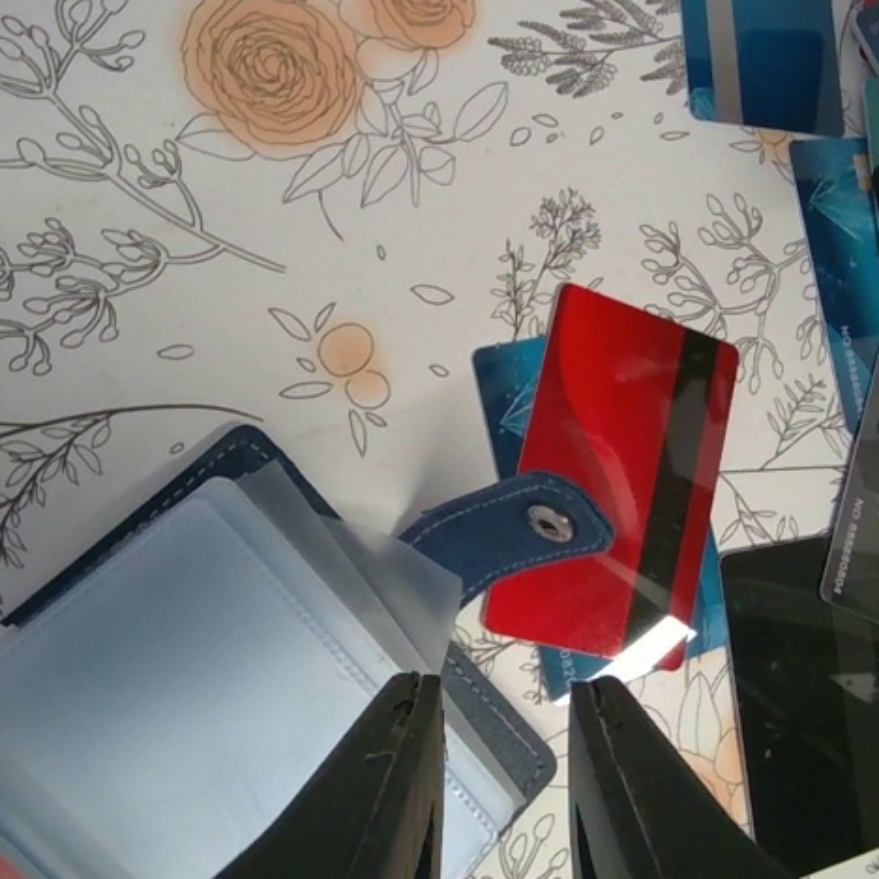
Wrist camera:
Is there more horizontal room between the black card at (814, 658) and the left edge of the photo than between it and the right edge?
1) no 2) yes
2) yes
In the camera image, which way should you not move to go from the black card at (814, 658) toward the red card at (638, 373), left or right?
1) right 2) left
1) right
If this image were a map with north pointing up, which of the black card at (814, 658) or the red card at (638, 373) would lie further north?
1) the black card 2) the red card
2) the red card
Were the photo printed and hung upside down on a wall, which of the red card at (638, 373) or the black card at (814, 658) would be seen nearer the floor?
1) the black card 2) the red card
2) the red card
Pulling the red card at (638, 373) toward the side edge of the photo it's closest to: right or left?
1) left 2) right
2) right
